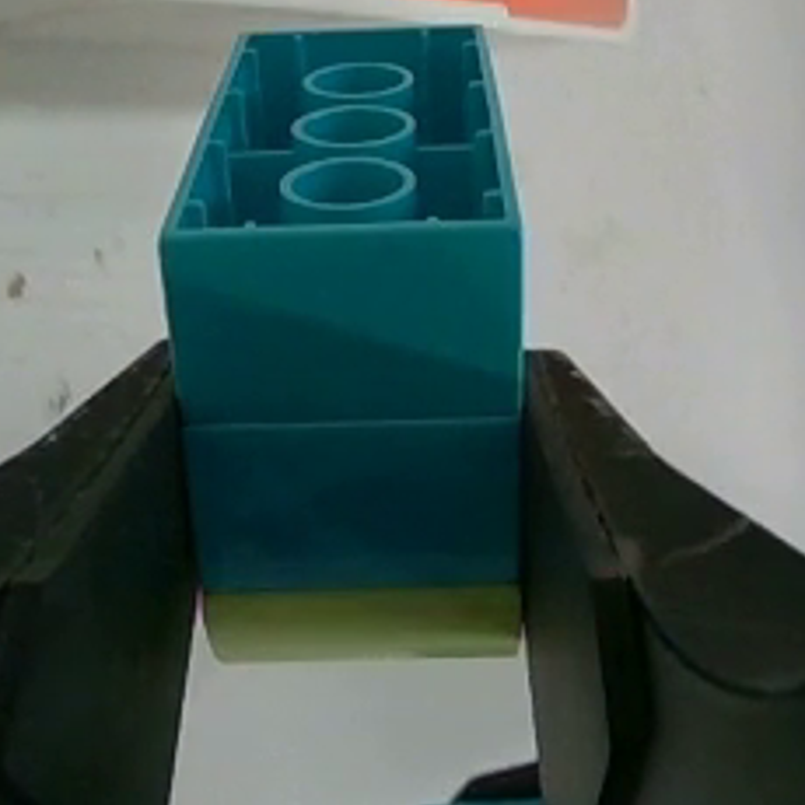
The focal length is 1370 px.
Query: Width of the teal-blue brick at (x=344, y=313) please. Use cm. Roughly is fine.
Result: 3 centimeters
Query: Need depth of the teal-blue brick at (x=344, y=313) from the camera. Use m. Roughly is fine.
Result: 0.12 meters
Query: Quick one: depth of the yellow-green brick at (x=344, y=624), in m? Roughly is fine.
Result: 0.13 meters
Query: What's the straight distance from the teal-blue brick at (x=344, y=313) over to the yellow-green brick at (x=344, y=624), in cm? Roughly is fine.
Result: 3 centimeters
